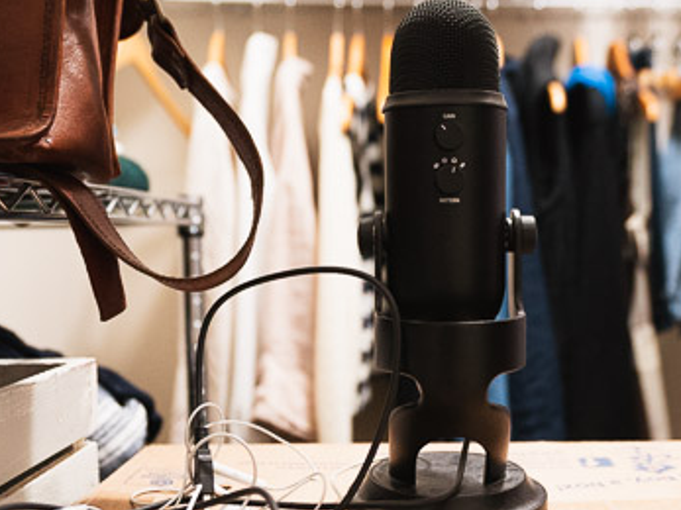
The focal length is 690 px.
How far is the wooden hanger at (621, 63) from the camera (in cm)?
120.4
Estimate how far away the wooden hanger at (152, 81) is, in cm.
116.7
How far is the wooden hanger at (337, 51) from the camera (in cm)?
112.7
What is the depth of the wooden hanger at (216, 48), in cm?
113.5
